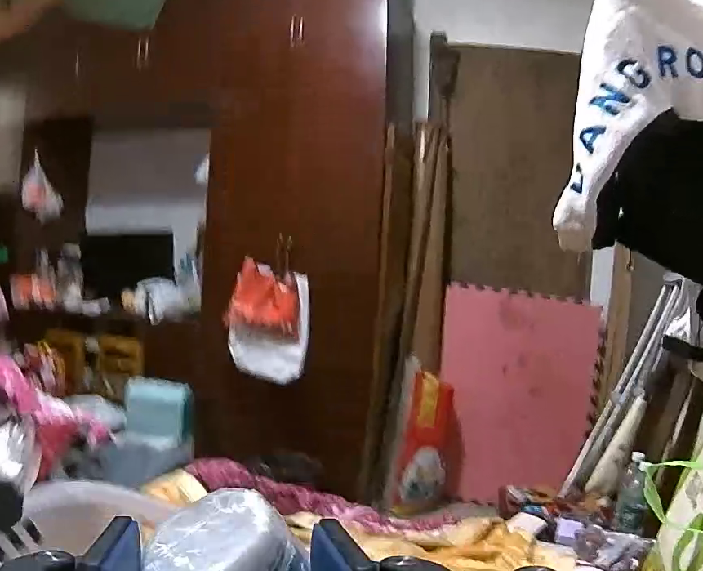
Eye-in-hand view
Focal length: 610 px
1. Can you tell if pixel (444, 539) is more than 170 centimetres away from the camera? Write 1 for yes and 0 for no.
0
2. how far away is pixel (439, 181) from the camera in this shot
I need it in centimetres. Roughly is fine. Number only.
272
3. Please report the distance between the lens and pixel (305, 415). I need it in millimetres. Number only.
2423
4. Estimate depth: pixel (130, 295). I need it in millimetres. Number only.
2788
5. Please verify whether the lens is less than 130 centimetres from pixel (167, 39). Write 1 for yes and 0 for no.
0
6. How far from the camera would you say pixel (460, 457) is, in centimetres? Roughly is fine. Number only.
262
